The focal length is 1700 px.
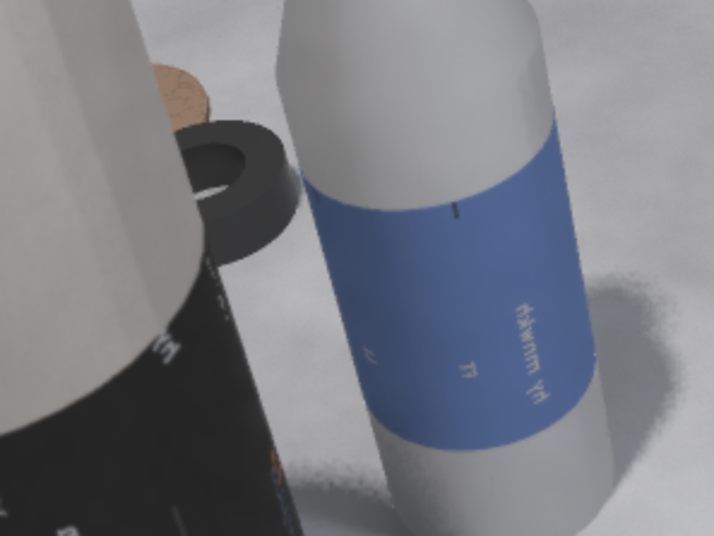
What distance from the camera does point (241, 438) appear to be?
1.071 ft

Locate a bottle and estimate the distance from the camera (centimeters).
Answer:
[424,126], 36.1 centimeters

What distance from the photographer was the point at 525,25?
14.59 inches

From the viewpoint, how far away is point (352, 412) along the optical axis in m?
0.498

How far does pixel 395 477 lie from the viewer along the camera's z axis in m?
0.446

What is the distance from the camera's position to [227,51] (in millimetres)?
671

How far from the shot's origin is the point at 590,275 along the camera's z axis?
1.719ft
